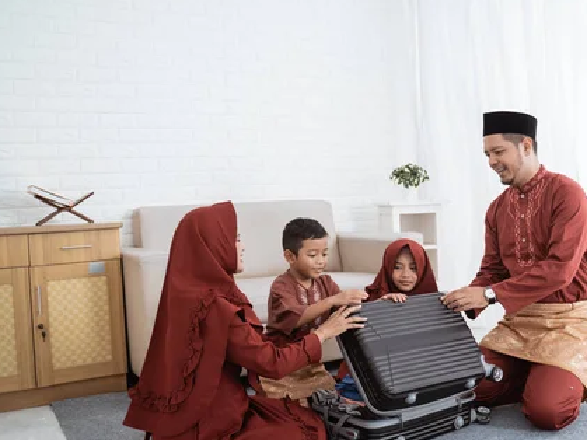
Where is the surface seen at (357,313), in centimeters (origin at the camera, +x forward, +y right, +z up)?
(237, 22, -32)

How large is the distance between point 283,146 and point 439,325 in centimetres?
229

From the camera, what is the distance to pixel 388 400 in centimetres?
228

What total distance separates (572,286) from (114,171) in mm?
2548

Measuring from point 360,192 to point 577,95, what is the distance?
1695 mm

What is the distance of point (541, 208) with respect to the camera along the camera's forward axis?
8.99 ft

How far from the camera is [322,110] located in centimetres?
466

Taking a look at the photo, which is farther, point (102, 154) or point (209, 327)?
point (102, 154)

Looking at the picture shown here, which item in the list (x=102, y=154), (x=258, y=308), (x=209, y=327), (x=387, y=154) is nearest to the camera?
(x=209, y=327)

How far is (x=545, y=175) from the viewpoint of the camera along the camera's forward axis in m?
2.79

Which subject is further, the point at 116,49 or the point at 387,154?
the point at 387,154

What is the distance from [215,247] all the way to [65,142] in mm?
2061

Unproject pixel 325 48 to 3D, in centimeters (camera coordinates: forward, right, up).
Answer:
(468, 22, 116)

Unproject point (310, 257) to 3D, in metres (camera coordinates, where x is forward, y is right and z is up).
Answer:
(2.74, 0.07, -0.15)

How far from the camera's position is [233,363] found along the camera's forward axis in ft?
7.35

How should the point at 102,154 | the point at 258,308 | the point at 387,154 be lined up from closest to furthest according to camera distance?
1. the point at 258,308
2. the point at 102,154
3. the point at 387,154

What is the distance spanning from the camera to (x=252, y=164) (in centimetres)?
441

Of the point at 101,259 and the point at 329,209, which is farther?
the point at 329,209

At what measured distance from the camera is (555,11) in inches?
142

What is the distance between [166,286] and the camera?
2.21 m

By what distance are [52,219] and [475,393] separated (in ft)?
7.84

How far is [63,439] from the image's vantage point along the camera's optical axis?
112 inches

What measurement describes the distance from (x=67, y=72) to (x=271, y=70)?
49.1 inches
